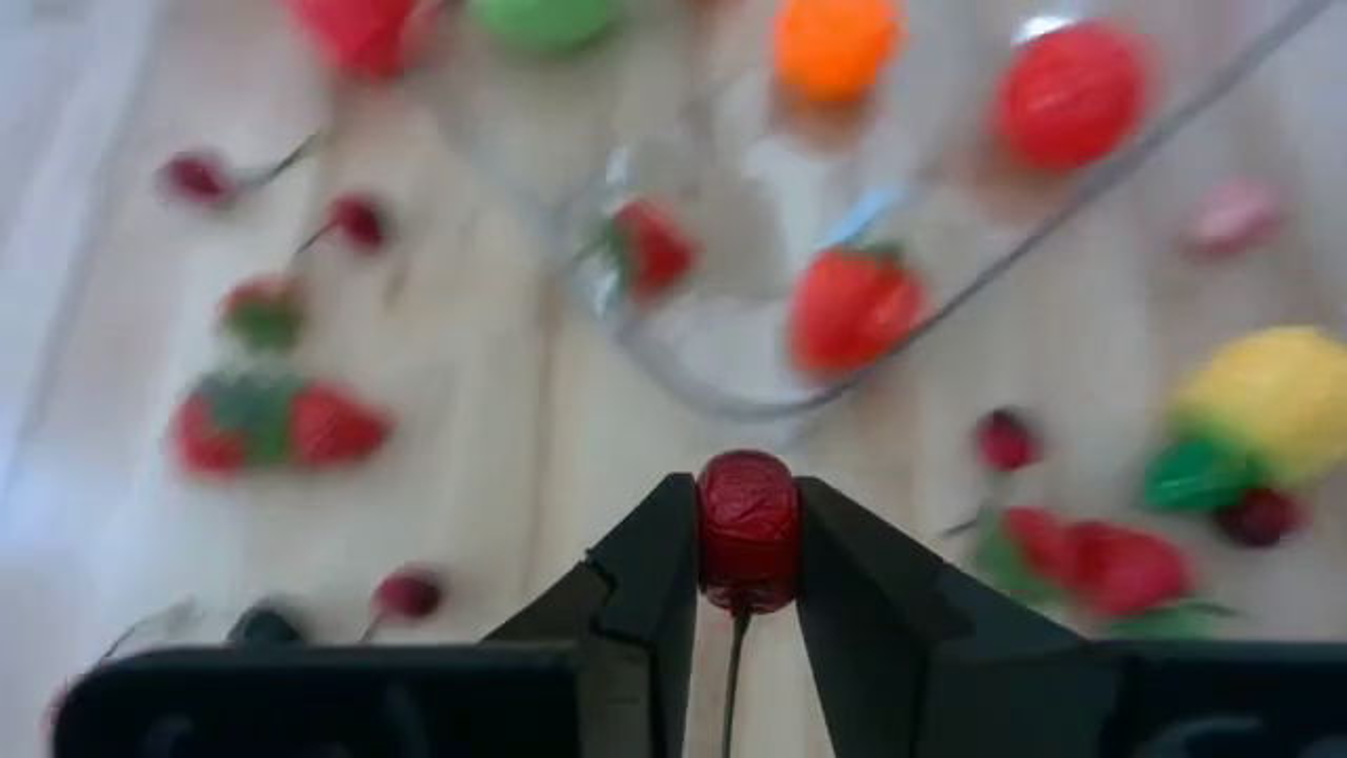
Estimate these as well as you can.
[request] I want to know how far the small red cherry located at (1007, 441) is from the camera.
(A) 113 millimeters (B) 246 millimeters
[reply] B
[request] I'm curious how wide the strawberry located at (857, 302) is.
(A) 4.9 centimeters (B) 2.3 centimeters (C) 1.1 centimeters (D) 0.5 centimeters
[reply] A
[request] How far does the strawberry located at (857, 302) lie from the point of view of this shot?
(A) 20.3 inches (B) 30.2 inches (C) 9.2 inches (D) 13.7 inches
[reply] C
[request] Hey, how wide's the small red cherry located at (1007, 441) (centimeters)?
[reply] 2.0 centimeters
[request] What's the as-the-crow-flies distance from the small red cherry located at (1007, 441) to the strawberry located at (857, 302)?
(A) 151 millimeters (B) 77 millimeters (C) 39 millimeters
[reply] B
